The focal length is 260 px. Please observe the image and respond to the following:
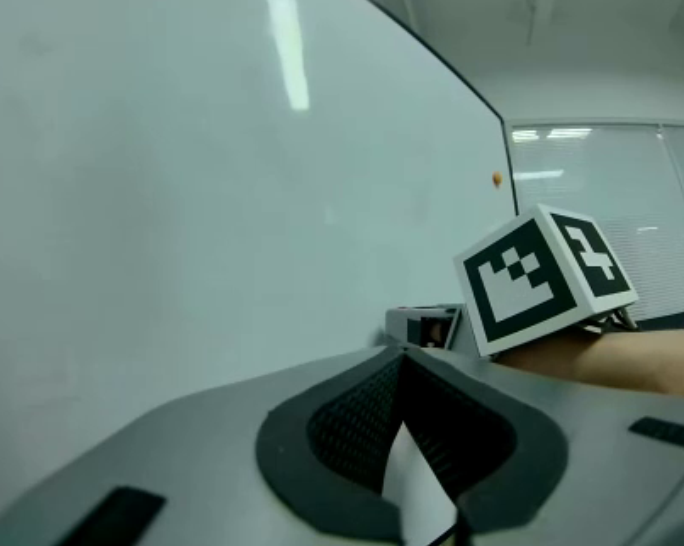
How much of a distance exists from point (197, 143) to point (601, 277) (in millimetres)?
283

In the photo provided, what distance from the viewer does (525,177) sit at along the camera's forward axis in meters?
1.326

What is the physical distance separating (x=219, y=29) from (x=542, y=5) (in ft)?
8.523

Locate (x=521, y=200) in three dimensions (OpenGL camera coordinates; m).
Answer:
(1.152, 0.437, -1.337)

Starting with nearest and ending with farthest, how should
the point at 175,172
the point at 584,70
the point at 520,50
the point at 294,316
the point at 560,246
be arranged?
the point at 560,246
the point at 175,172
the point at 294,316
the point at 584,70
the point at 520,50

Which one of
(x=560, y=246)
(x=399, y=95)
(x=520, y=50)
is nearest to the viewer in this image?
(x=560, y=246)

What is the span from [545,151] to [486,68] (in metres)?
0.925

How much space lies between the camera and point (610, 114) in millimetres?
978

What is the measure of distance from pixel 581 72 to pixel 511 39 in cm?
69.3

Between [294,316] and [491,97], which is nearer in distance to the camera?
[294,316]

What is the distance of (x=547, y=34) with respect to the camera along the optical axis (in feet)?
3.745

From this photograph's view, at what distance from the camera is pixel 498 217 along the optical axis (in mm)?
439

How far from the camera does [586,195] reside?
1.125 meters

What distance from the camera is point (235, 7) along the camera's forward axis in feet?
0.592

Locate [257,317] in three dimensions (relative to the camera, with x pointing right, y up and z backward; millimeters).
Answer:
(-65, -35, -203)

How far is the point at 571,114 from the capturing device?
44.83 inches

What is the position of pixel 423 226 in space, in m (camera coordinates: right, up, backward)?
(0.104, 0.059, -0.312)

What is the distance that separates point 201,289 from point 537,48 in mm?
2721

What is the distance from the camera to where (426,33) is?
66.30 inches

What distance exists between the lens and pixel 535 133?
1277mm

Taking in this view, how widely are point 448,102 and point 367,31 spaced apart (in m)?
0.204

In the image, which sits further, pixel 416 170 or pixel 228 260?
pixel 416 170
